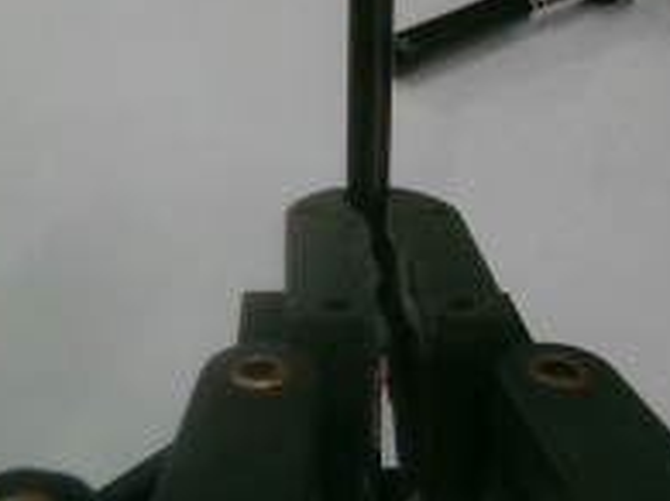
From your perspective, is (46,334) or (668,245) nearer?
(46,334)

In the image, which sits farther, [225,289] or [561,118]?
[561,118]

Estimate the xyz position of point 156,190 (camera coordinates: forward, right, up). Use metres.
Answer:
(0.217, -0.053, 0.018)

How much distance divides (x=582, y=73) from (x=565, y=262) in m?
0.109

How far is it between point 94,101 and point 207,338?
0.091 metres

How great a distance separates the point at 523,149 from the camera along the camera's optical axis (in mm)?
275

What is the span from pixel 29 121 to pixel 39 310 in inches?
2.61

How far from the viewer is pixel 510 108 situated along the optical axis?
0.288 metres

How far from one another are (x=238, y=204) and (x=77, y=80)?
6.9 centimetres

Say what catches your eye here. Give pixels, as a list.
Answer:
- thin brush [369, 1]

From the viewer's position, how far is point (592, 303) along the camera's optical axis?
239 mm

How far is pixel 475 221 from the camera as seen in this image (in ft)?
0.810

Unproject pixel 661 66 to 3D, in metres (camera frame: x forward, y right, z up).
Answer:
(0.336, 0.145, 0.083)

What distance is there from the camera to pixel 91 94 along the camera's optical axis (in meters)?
0.232

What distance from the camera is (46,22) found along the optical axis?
9.67 inches

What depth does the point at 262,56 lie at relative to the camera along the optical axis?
0.266 metres

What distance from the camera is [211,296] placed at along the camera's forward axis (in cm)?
20.1

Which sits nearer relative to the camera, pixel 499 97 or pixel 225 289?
pixel 225 289
